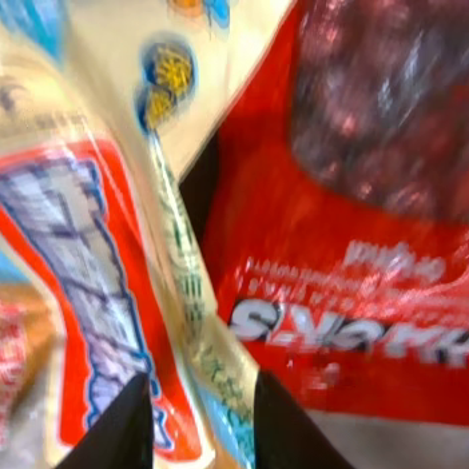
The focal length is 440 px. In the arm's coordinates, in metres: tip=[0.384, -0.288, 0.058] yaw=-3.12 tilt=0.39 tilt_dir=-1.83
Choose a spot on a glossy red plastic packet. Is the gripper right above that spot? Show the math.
Glossy red plastic packet: pixel (382, 124)
Going straight down, the gripper lands at: (198, 375)
Gap right in the picture ≈ 0.055 m
Gap up in the picture ≈ 0.066 m
Picture right, in the arm's axes = (cos(yaw), sin(yaw)) = (cos(-3.12), sin(-3.12)) = (-1.000, -0.022)
Picture up, in the arm's axes = (-sin(yaw), cos(yaw)) = (0.022, -1.000)
Move = gap right × picture right + gap up × picture up = 0.055 × (-1.000, -0.022) + 0.066 × (0.022, -1.000) = (-0.054, -0.067) m
Target = tip + move = (0.384, -0.288) + (-0.054, -0.067) = (0.330, -0.355) m
Distance to move = √((-0.054)² + (-0.067)²) = 0.086 m
Lined up (within 0.02 m)? 0.086 ≥ 0.02, so no
